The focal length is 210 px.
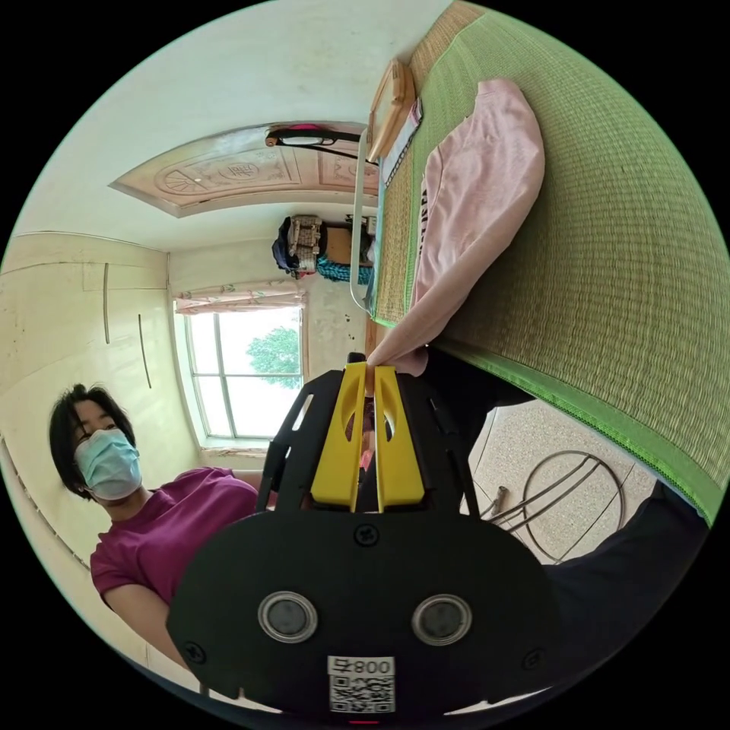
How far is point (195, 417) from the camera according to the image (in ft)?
11.097

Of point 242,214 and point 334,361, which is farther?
point 334,361

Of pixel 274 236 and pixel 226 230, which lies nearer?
pixel 226 230

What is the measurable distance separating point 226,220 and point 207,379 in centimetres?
280.2

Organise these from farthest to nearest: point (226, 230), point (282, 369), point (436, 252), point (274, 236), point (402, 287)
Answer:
point (282, 369) → point (274, 236) → point (226, 230) → point (402, 287) → point (436, 252)

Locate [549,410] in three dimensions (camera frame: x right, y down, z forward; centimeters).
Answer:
(74.7, 16.1, 69.2)

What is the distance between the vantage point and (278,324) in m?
3.150

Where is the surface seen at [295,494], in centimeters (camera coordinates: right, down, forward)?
(-2.3, 3.8, 5.8)

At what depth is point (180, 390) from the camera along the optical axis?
3056 mm

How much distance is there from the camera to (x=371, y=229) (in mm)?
1934

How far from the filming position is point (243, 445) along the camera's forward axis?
362.2 cm

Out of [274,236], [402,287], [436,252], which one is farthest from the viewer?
[274,236]

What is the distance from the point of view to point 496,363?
0.809ft

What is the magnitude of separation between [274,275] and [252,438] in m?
3.093

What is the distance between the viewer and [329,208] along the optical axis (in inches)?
70.46

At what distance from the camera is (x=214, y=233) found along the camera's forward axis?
80.55 inches

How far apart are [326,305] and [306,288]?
38.6 centimetres

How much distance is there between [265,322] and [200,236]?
1644 mm

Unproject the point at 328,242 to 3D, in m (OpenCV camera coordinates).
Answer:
(-0.453, -1.433, 2.131)

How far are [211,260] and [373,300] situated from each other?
10.482 feet

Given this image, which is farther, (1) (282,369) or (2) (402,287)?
(1) (282,369)

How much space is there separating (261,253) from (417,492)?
341.9cm

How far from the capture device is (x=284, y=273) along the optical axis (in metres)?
2.725
